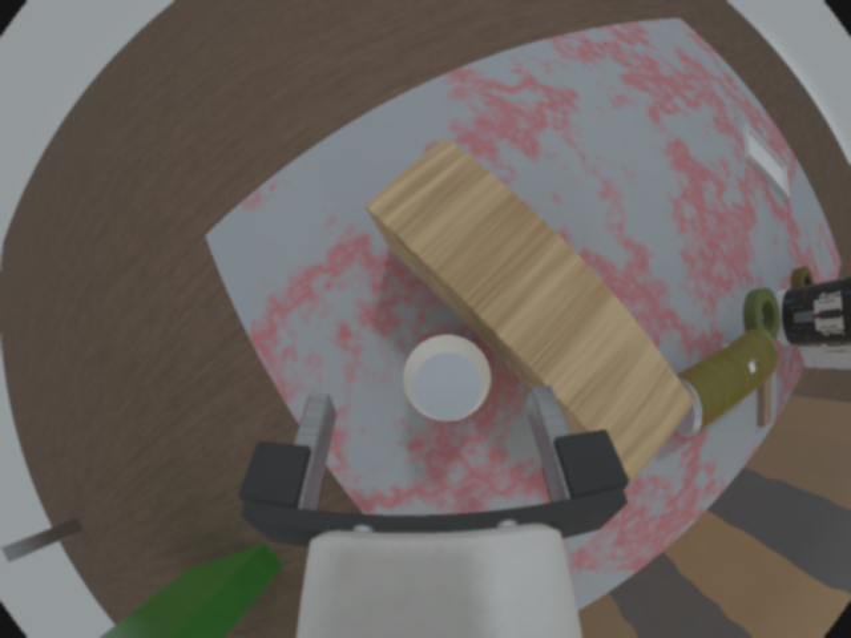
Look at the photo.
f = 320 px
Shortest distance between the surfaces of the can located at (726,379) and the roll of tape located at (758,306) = 1.3 cm
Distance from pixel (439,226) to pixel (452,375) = 7.5 cm
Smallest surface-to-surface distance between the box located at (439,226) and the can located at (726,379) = 2.7 cm
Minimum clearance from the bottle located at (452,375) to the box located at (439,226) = 1.0 cm
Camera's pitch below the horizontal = 85 degrees
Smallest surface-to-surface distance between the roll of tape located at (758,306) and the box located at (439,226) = 17.3 cm
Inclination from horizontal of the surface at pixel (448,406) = 0 degrees
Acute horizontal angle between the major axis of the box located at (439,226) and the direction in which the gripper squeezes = 48 degrees
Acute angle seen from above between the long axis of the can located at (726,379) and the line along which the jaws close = 15 degrees
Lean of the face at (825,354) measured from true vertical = 0 degrees
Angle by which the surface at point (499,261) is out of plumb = 90 degrees
